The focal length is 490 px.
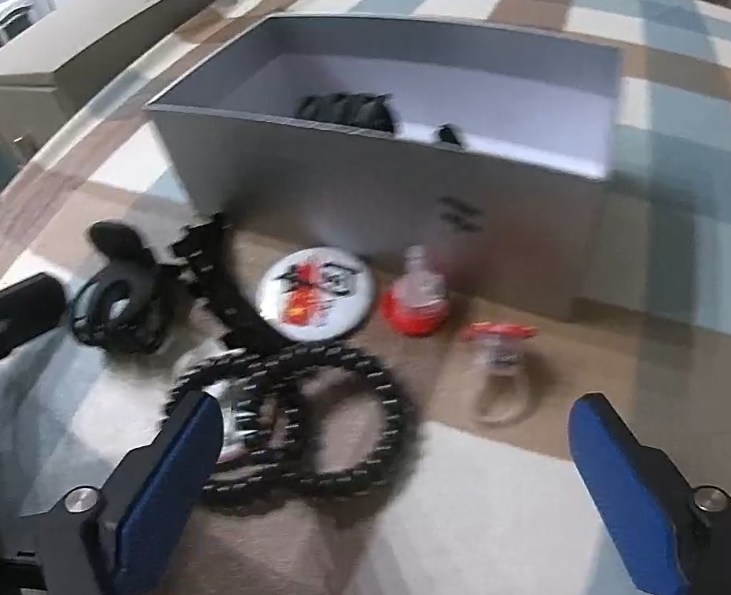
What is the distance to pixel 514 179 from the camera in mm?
126

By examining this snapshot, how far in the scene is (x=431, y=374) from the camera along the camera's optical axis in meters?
0.160

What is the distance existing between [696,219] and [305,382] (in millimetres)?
181

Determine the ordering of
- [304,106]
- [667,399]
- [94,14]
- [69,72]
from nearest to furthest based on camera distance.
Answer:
1. [667,399]
2. [304,106]
3. [69,72]
4. [94,14]

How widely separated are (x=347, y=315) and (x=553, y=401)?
7.8cm

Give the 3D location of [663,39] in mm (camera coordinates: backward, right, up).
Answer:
(-288, 233, 200)

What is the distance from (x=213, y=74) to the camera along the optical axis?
0.208 m

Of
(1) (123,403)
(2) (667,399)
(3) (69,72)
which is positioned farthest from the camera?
(3) (69,72)

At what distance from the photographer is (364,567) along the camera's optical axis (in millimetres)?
125

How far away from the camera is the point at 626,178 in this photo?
20.1cm

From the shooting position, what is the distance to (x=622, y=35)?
29.6 centimetres

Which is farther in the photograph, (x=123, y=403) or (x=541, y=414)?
(x=123, y=403)

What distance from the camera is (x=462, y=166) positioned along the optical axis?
131 mm

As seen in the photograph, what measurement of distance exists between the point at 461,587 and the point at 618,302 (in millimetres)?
114

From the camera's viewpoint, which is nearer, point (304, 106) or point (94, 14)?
point (304, 106)

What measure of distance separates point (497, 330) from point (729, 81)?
0.288m

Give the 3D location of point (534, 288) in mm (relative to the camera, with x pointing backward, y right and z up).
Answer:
(-157, 57, 3)

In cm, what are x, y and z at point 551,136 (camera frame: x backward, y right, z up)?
(-20.8, 8.7, 7.5)

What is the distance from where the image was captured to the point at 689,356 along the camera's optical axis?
0.144 meters

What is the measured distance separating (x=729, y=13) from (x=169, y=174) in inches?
20.74

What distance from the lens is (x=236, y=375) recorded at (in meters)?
0.160

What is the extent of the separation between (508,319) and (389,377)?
0.049 metres

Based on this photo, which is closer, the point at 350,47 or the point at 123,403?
the point at 123,403
